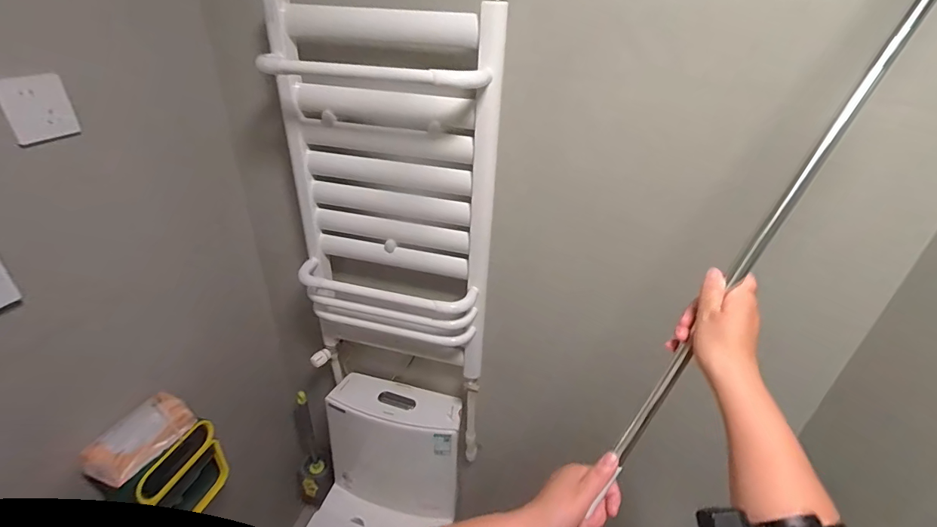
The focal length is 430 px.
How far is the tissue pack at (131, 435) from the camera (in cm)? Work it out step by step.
Opposite edges: (88, 477), (182, 400)
Physical span ≈ 22.9 cm
Apparent span = sqrt((182 - 88)^2 + (477 - 400)^2) = 122 px
Depth = focal length * physical span / apparent span = 430 * 22.9 / 122 = 80.7 cm
